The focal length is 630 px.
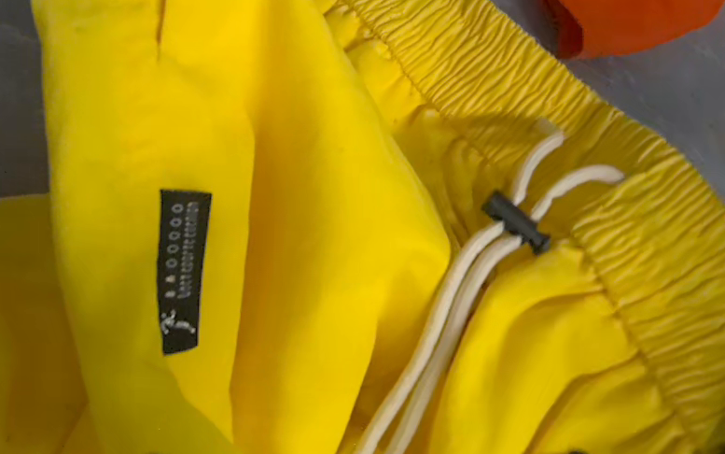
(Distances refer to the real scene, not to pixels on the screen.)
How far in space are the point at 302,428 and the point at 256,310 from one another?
0.035 m

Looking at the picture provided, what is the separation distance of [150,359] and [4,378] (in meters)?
0.050

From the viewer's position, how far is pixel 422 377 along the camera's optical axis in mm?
205

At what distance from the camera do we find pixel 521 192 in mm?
236

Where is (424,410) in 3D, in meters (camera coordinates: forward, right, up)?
(0.203, 0.019, -0.051)

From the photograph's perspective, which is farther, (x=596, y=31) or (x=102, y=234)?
(x=596, y=31)

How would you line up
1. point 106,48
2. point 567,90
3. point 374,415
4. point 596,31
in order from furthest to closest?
point 596,31 > point 567,90 > point 374,415 > point 106,48

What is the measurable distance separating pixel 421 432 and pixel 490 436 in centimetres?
2.1

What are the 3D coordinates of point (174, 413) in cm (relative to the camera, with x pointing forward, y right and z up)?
(15.1, -4.3, -3.9)

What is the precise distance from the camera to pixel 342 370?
19.3cm

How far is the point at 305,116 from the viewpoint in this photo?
20.1 cm

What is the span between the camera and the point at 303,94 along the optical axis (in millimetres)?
203

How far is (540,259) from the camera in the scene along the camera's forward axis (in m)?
0.221

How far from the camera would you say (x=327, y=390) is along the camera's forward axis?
19.1 cm

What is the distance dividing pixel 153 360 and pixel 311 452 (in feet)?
0.184

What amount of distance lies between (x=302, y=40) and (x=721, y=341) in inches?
6.53

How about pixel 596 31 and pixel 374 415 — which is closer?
pixel 374 415

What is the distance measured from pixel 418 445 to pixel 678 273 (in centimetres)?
10.4

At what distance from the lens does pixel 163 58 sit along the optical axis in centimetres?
19.0

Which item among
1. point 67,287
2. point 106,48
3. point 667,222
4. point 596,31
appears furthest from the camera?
point 596,31

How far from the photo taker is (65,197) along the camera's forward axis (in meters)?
0.159

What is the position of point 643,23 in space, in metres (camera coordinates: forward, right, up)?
(0.390, 0.182, 0.124)

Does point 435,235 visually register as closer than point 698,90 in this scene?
Yes
